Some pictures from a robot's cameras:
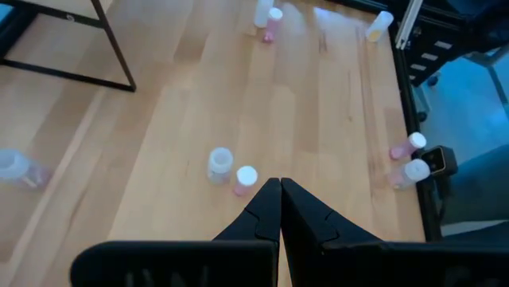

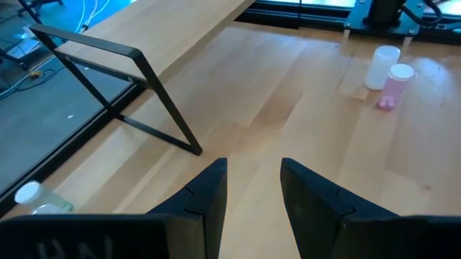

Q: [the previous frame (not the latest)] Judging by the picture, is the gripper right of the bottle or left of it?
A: left
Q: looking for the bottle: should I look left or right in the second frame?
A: left
